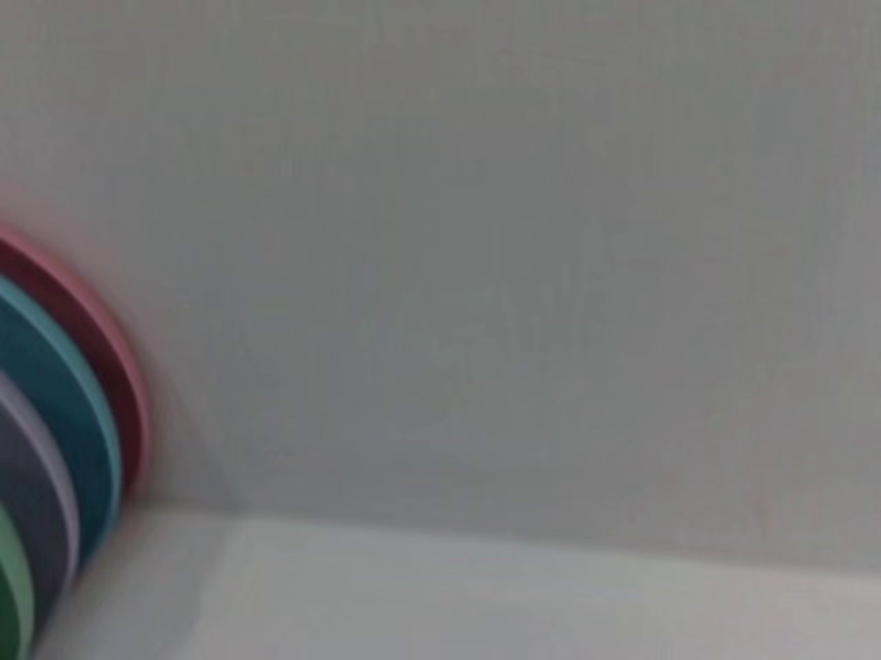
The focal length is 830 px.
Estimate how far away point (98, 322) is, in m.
0.364
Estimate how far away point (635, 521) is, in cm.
39.0
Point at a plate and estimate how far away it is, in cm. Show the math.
Pixel: (44, 278)
Opposite edges: (25, 238), (149, 459)
Apparent size = sqrt((149 - 25)^2 + (459 - 238)^2) = 253 px
True size ≈ 11.8 cm
Distance from the camera = focal length * true size / apparent size = 830 * 11.8 / 253 = 38.7 cm
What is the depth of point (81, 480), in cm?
37.0
